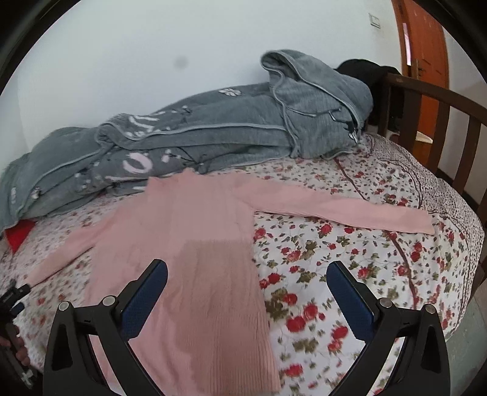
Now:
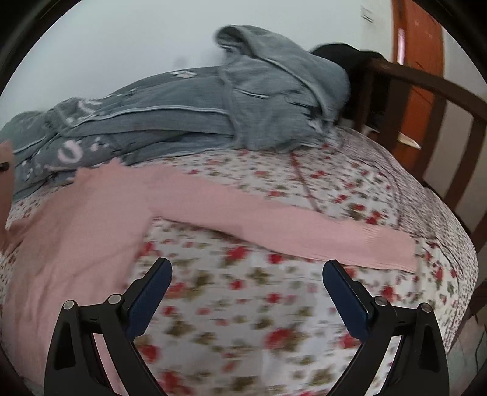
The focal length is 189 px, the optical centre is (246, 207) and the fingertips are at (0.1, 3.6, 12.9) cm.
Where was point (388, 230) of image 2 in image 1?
[413, 209]
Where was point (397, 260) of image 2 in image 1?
[421, 227]
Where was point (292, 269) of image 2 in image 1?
[360, 235]
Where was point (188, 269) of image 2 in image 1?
[297, 241]
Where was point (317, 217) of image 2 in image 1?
[366, 204]
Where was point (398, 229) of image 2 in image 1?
[419, 208]
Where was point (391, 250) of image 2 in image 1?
[416, 221]
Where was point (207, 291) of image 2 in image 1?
[316, 252]
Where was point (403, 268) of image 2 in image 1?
[425, 232]
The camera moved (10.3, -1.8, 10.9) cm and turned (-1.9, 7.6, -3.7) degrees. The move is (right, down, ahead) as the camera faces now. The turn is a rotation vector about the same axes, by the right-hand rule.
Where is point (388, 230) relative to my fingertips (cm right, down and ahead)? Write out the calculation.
In image 1: (413, 209)
Lens distortion: significant, but it mostly cancels in the depth
With the camera's turn undone = (413, 209) rotated by (1.9, -7.6, 3.7) degrees = (373, 212)
Disparity in y = 212 - 230 = -18 px
Pixels from centre = 212 - 207 = 5 px
Depth = (focal length * move down - pixels from centre * move ahead) / disparity = (189 * (-1.8) - 5 * 10.9) / (-18) = (-340.2 - 54.5) / (-18) = -394.7 / (-18) = 21.9 cm
Right of the camera: about 20.9 cm
Down from the camera: about 3.3 cm
From the fingertips = (right, down, depth) - fingertips = (20.9, 3.3, 21.9) - (0.1, 3.6, 12.9) = (20.8, -0.3, 9.0) cm
Between the fingers? no
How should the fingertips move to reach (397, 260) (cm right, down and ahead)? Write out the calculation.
In image 1: (421, 227)
Lens distortion: significant, but it mostly cancels in the depth
With the camera's turn undone = (421, 227) rotated by (1.9, -7.6, 3.7) degrees = (378, 228)
Disparity in y = 228 - 260 = -32 px
Pixels from centre = 228 - 207 = 21 px
Depth = (focal length * move down - pixels from centre * move ahead) / disparity = (189 * (-1.8) - 21 * 10.9) / (-32) = (-340.2 - 228.9) / (-32) = -569.1 / (-32) = 17.8 cm
Right of the camera: about 19.5 cm
Down from the camera: about 6.8 cm
From the fingertips = (right, down, depth) - fingertips = (19.5, 6.8, 17.8) - (0.1, 3.6, 12.9) = (19.4, 3.2, 4.9) cm
Between the fingers? no
